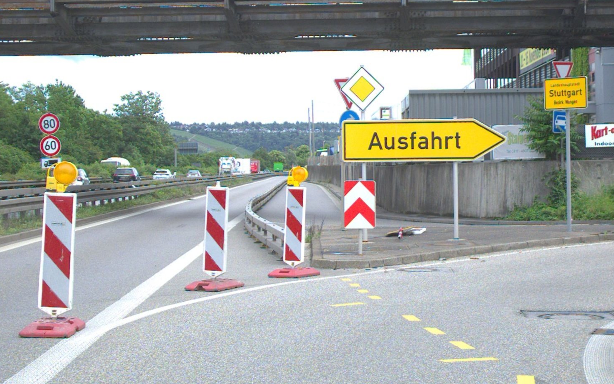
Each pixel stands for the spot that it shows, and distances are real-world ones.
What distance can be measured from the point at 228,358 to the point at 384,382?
64.9 inches

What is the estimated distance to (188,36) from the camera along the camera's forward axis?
142 feet

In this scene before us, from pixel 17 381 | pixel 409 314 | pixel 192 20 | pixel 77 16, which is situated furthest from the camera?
pixel 192 20

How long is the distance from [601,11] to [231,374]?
35490mm

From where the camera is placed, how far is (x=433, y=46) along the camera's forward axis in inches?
1887

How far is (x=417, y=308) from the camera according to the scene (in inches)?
622

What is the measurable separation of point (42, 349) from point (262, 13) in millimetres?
31211

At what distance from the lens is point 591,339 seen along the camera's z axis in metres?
13.1

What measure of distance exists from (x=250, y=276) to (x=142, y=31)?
24321 millimetres

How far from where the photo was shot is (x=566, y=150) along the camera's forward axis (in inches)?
1563

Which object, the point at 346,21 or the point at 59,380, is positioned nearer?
the point at 59,380

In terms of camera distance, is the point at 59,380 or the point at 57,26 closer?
the point at 59,380

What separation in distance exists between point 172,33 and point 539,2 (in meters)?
11.0

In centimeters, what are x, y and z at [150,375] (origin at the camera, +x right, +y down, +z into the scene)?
(-116, 134, 1057)

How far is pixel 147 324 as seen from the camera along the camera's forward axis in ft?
45.3

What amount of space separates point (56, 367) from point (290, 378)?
72.6 inches

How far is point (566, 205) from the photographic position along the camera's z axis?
3974cm

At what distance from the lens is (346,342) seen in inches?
499

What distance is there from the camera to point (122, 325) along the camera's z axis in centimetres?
1376

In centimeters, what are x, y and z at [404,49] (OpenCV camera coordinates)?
(326, -474, 4810)

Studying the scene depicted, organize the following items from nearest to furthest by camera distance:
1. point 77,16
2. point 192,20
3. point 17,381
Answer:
point 17,381, point 77,16, point 192,20

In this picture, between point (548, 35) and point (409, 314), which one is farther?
point (548, 35)

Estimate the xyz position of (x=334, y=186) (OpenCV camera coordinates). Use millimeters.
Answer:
(391, -81, 20018)
